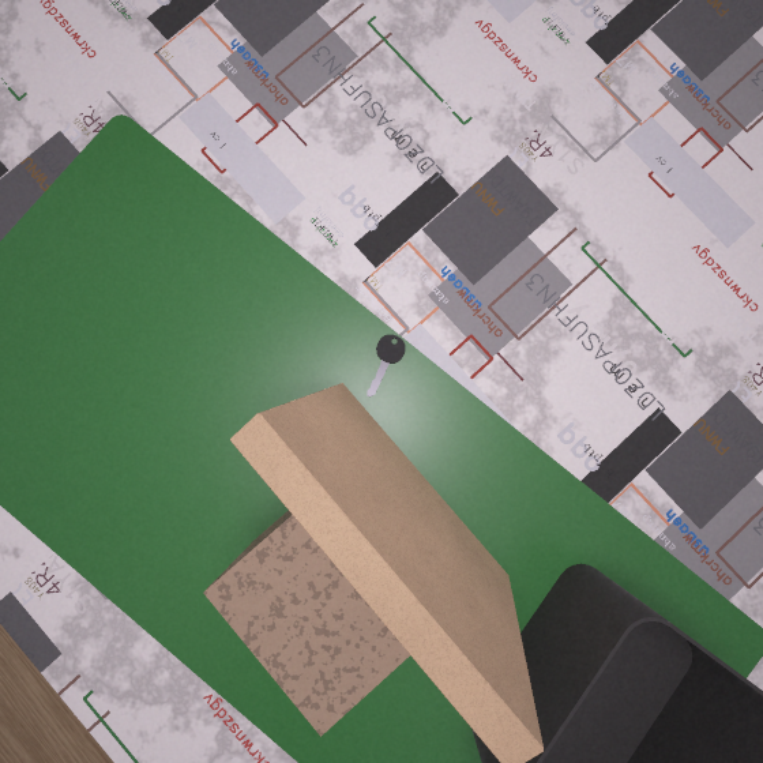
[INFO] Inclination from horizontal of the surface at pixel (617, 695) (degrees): 0
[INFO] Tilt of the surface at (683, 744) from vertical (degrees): 0
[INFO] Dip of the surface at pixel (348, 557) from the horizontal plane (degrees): 14
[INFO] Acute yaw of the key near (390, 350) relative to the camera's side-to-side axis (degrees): 74
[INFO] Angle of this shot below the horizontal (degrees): 86
